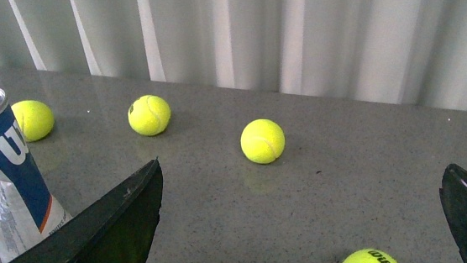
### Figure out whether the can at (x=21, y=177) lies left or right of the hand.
left

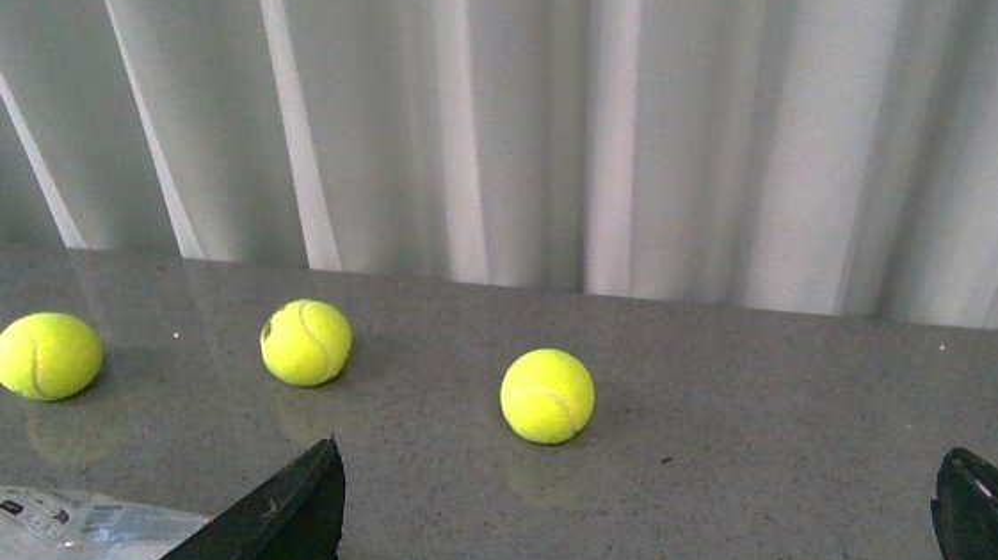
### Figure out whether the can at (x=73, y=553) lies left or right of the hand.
left

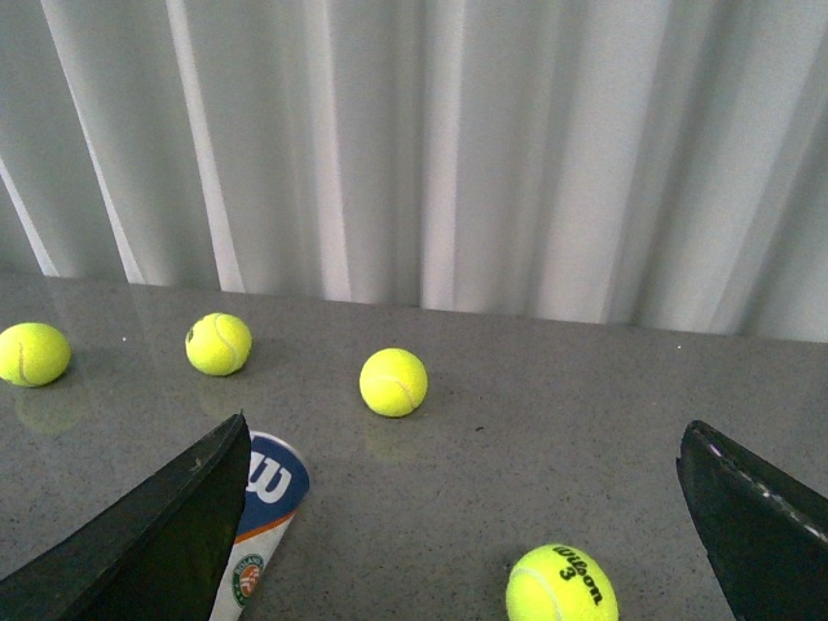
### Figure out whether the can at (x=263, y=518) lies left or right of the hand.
left

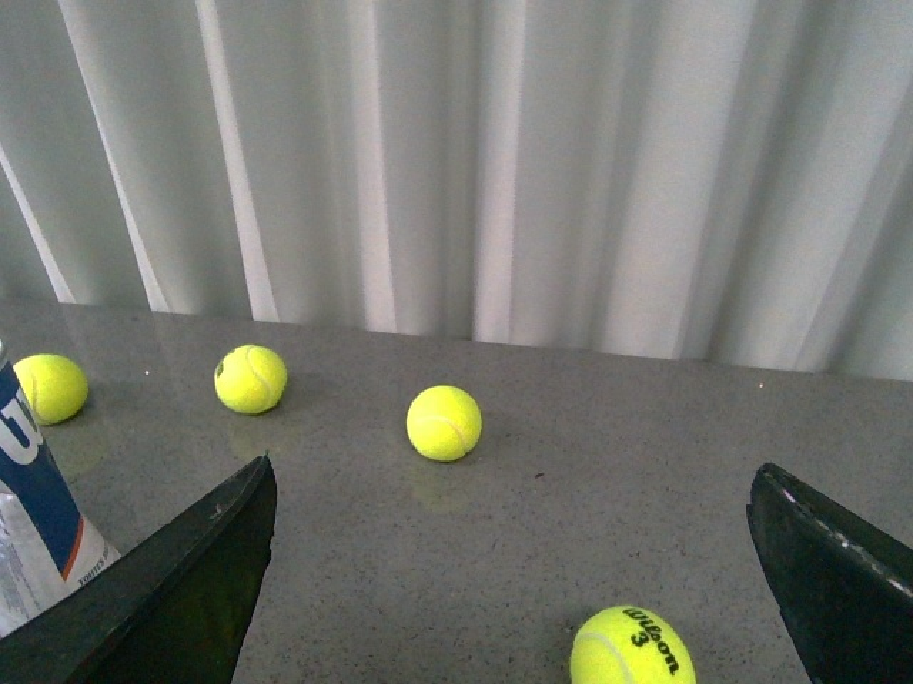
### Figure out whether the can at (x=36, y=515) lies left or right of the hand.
left

